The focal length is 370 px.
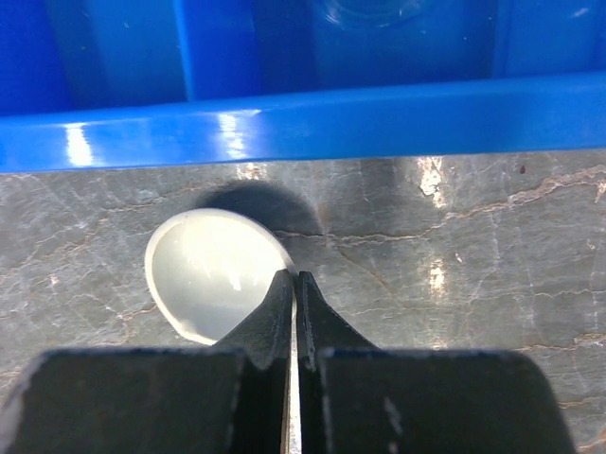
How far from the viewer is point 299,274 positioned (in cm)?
13.8

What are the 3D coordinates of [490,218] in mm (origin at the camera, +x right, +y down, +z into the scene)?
(74, -4, 144)

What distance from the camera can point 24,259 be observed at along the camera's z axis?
0.20 m

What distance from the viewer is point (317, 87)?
0.14 metres

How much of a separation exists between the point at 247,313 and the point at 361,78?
107 millimetres

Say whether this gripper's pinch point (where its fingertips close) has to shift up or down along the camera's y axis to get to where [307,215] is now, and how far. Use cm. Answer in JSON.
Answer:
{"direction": "up", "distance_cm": 2.6}

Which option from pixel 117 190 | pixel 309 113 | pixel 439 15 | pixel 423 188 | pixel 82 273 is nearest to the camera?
pixel 309 113

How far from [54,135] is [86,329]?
0.559ft

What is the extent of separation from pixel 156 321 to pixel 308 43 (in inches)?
5.98

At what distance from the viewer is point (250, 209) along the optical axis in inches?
6.35

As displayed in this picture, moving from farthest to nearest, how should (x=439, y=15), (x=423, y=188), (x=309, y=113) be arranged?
1. (x=423, y=188)
2. (x=439, y=15)
3. (x=309, y=113)

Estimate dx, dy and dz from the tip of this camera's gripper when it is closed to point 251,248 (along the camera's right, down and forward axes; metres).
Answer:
(-0.019, -0.012, 0.003)

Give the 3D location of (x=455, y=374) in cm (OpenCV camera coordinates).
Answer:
(1.4, 1.3, 3.2)

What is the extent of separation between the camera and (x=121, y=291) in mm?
191

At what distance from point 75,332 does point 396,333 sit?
0.577ft

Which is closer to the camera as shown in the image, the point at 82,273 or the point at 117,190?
the point at 117,190

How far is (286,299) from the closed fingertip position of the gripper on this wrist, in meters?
0.04

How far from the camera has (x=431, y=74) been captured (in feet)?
0.42

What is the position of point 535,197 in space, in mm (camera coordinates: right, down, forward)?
(88, -12, 138)

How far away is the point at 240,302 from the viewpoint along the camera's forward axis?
6.43 inches

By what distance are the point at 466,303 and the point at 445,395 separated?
0.14 metres

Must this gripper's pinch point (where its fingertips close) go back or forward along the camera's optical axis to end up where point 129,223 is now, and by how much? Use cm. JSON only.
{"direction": "forward", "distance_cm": 2.6}

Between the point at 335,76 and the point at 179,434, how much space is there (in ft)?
0.42

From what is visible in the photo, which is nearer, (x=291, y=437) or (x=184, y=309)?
(x=291, y=437)

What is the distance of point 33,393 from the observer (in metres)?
0.03

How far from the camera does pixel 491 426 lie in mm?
30

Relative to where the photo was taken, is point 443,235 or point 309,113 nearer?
point 309,113
